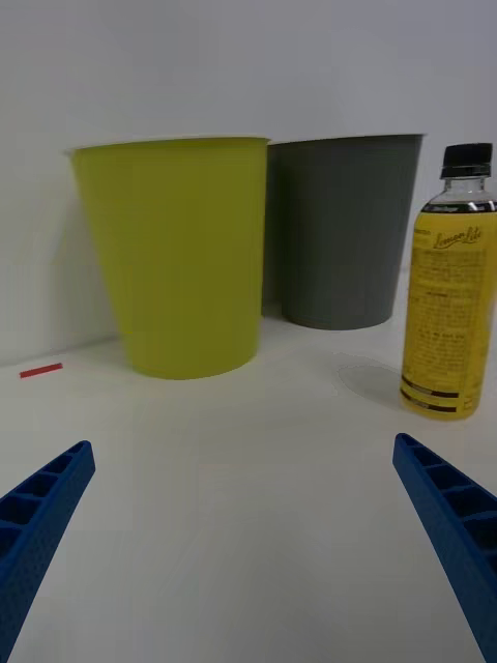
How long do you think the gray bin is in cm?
~22.7 centimetres.

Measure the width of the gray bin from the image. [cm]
~15.8 centimetres.

